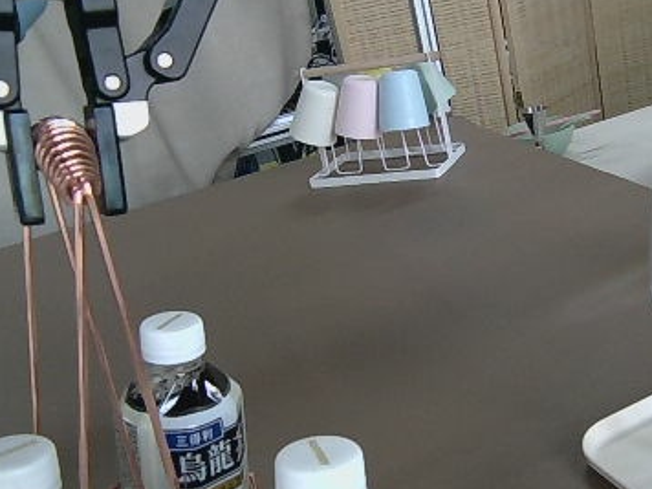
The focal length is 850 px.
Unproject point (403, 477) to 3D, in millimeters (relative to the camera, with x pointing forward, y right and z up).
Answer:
(615, 57, -171)

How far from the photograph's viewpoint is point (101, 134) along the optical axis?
0.305m

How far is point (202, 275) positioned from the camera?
111.9cm

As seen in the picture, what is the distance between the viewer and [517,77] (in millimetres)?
2029

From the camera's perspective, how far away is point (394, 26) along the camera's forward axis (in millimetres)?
2050

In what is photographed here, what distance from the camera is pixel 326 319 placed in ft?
2.951

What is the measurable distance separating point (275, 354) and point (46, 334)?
0.350 meters

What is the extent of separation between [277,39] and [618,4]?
36.57 inches

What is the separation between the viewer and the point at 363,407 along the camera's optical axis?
0.718 meters

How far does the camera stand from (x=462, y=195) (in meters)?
1.160

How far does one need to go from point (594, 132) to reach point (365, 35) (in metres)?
0.676

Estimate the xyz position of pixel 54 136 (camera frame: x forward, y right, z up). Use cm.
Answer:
(30.1, -9.1, 3.6)

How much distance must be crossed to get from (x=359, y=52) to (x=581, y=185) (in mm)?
1089

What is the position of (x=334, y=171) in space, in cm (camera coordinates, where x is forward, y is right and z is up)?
(141.4, 1.5, 12.1)

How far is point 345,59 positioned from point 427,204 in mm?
994

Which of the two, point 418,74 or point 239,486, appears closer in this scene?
point 239,486

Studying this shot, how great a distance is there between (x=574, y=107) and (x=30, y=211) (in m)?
2.116

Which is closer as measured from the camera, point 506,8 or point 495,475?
point 495,475

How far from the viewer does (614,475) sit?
21.07 inches

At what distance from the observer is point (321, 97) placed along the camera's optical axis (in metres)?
1.294

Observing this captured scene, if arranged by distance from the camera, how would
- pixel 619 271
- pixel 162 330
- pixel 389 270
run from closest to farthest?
pixel 162 330 < pixel 619 271 < pixel 389 270

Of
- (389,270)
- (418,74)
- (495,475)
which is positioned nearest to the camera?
(495,475)

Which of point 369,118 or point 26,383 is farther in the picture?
point 369,118
